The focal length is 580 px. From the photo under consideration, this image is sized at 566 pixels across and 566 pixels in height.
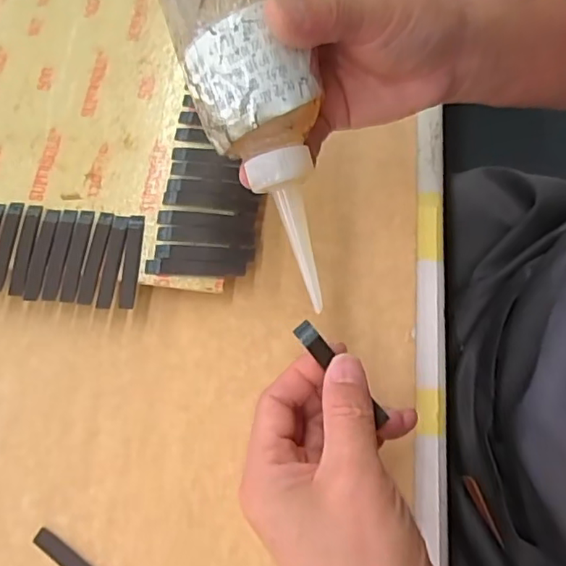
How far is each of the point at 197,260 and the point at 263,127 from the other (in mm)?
126

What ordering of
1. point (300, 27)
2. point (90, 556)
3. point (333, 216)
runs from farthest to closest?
point (333, 216), point (90, 556), point (300, 27)

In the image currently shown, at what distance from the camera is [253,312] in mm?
354

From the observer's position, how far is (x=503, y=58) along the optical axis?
11.59 inches

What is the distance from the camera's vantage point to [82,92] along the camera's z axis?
38.2 centimetres

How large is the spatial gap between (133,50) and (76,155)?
0.090 m

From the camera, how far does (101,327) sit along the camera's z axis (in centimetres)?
35.1

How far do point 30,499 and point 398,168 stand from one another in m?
0.296

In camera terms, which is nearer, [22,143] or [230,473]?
[230,473]

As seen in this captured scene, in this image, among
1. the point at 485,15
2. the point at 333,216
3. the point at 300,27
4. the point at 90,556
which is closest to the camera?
the point at 300,27

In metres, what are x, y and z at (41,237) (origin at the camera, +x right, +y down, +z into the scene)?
(-0.149, -0.028, 0.346)

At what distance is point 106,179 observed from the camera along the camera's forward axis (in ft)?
1.192

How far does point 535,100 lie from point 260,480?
253 mm

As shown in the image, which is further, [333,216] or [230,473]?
[333,216]

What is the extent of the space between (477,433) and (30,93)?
15.80 inches

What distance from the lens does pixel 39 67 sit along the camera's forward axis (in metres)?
0.385

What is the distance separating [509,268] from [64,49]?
37.9 cm

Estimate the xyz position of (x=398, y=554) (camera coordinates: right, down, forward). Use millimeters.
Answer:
(41, 98, 225)

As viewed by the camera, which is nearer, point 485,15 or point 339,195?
point 485,15

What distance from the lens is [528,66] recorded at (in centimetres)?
30.4

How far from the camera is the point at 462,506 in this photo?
1.521 ft

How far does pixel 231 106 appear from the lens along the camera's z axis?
235 millimetres

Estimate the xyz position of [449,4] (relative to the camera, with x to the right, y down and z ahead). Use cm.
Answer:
(7.7, -13.1, 26.8)
